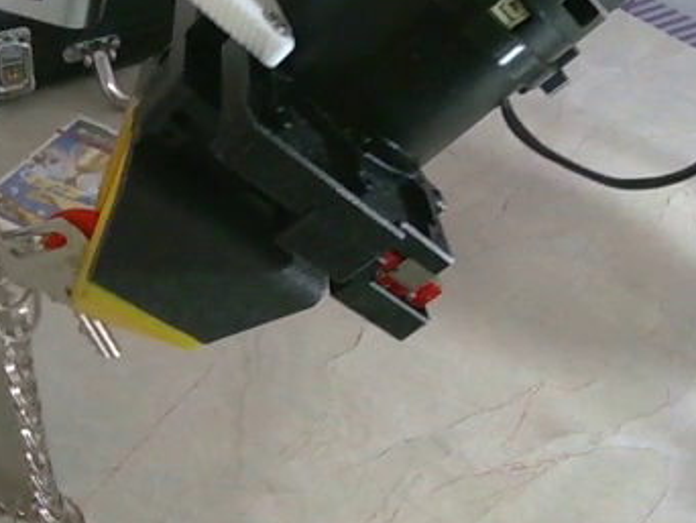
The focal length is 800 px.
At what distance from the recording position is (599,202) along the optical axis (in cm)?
49.0

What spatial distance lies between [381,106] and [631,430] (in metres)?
0.27

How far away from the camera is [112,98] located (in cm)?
46.2

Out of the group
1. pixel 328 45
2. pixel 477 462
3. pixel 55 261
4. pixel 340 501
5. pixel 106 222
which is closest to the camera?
pixel 328 45

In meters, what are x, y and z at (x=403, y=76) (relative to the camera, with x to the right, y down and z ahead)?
(0.011, -0.038, 0.161)

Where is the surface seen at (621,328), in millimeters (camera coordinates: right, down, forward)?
(142, 34, 421)

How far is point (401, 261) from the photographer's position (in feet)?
0.56

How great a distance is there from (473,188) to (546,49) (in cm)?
31.9

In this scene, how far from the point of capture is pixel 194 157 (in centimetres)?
17.7

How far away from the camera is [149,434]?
331 mm

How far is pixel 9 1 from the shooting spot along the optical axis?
0.475 ft

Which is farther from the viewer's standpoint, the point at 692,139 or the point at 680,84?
the point at 680,84

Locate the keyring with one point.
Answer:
(25, 397)

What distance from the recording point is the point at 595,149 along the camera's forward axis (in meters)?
0.53

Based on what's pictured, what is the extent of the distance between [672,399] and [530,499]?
10.1 cm

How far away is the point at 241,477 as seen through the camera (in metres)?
0.33

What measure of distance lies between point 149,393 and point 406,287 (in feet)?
0.66

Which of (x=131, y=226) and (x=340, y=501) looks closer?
(x=131, y=226)
